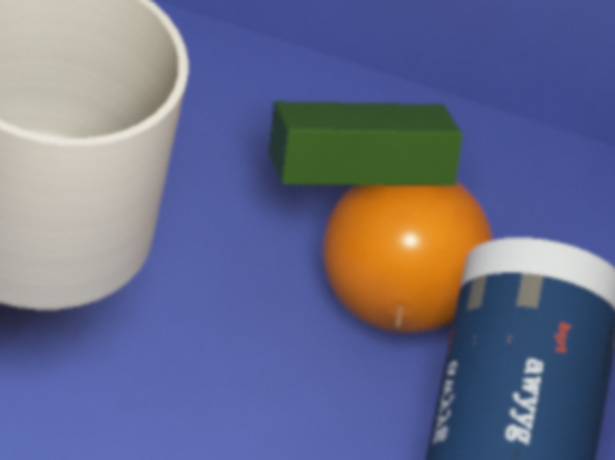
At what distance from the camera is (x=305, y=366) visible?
1224 millimetres

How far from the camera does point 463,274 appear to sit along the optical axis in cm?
118.0

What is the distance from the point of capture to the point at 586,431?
1.138 m

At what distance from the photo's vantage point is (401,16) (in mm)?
1328

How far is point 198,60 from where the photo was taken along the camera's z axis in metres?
1.322

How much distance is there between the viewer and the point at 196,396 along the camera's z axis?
1195 mm

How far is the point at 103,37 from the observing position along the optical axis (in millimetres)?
1098

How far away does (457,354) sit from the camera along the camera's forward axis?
1.154 m
